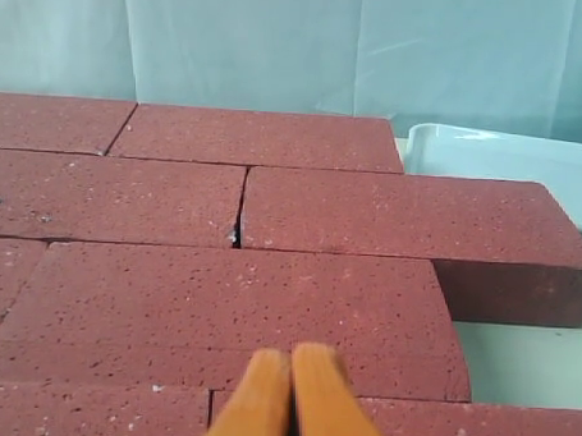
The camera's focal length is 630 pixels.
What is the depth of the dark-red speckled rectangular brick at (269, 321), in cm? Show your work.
Actual size ≈ 23.5 cm
Opposite edges: (12, 309), (454, 330)
Size in the image = sqrt((454 - 12)^2 + (330 - 309)^2) = 442 px
Distance from the camera = focal length * actual size / size in the image = 630 * 23.5 / 442 = 33.5 cm
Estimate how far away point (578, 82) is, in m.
0.693
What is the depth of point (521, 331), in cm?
42.3
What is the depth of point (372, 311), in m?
0.351
